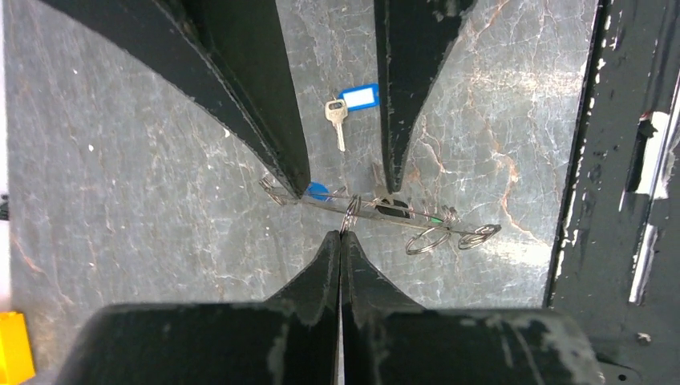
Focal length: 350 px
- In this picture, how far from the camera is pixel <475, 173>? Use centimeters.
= 33.2
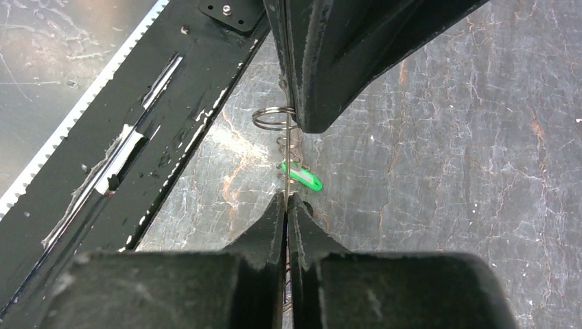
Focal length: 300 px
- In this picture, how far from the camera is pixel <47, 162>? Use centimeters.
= 28.8
